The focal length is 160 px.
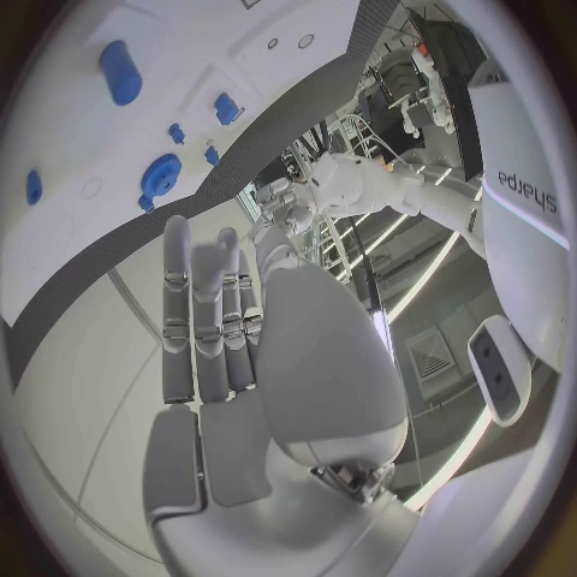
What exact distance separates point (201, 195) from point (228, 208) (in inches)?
37.97

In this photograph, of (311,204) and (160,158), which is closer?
(160,158)

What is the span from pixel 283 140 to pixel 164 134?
45.8cm

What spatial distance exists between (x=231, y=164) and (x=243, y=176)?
0.628ft

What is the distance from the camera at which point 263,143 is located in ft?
1.302

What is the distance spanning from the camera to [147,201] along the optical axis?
17.9 centimetres

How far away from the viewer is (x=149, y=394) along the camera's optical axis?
2.624 feet

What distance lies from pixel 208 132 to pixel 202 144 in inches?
0.95

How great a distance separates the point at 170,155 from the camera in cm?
15.8

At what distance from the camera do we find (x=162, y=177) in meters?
0.163

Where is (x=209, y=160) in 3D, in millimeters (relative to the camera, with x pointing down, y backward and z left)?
(-180, -235, 129)

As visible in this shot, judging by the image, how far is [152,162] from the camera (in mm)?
142

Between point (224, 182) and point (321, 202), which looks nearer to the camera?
point (321, 202)

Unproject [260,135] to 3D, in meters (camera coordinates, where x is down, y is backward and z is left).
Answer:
(-0.303, -0.330, 0.056)

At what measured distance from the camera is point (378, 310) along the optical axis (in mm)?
667

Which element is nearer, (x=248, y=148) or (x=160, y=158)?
(x=160, y=158)

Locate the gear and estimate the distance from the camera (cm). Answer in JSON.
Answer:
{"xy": [160, 177], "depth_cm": 16.1}

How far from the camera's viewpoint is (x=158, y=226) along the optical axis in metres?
0.313
